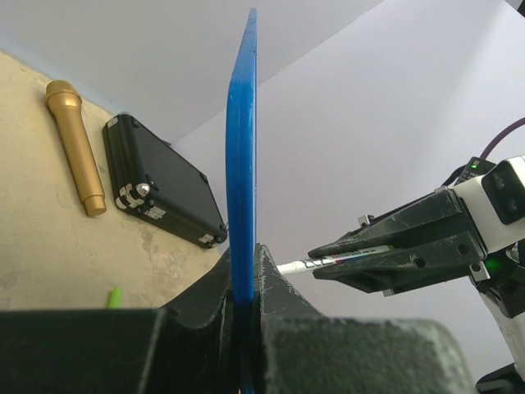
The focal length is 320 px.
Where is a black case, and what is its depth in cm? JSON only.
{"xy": [159, 188], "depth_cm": 55.1}
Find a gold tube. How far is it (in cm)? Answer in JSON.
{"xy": [62, 98], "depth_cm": 48.6}
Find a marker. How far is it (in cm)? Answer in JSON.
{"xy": [310, 264], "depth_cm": 25.0}
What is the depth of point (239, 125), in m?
0.069
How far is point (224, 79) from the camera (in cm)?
83.0
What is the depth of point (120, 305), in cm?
41.3
